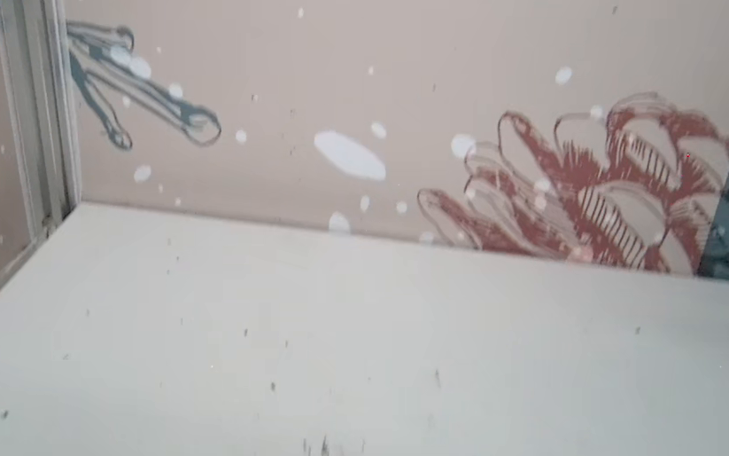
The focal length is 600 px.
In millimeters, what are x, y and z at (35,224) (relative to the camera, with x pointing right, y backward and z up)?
(-306, -504, 2)

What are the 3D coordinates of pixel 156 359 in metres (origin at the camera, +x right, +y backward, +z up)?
(-0.126, -0.343, -0.075)

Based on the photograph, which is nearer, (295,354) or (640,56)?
(295,354)

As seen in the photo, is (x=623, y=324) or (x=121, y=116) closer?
(x=623, y=324)

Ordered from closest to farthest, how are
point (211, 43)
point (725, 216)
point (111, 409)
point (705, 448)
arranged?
point (111, 409) → point (705, 448) → point (211, 43) → point (725, 216)

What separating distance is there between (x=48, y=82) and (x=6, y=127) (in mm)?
51

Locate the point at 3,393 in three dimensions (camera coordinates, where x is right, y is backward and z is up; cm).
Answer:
(-20.2, -29.9, -8.8)

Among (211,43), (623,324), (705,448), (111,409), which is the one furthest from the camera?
(211,43)

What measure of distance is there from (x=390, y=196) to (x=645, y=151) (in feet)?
0.624

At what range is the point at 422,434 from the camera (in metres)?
0.332

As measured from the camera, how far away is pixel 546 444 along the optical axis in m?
0.341

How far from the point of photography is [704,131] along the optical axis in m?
0.517

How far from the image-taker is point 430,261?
481mm

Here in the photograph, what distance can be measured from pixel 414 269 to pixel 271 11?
0.715 ft

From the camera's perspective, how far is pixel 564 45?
1.613 feet

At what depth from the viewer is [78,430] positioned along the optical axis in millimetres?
288

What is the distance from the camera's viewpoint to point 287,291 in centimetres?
42.2

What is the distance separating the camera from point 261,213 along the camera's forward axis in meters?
0.538

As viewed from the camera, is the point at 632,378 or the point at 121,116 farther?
the point at 121,116

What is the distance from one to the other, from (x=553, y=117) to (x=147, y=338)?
0.347 meters

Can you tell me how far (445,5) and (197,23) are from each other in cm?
19.3

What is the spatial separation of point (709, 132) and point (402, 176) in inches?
8.64

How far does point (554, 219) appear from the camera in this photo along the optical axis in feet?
1.774
